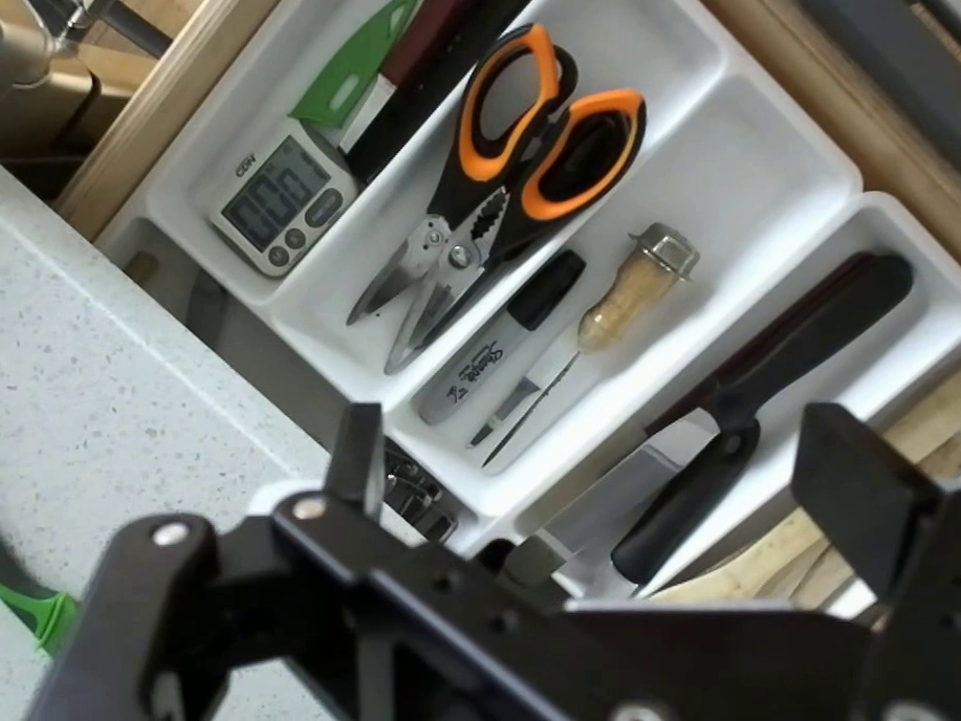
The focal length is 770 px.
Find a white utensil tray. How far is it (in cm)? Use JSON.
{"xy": [743, 177], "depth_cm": 41.6}
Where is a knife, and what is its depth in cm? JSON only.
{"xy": [44, 607], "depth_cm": 36.0}
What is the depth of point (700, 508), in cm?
45.2
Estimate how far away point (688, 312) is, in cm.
43.5
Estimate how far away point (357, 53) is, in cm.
43.0
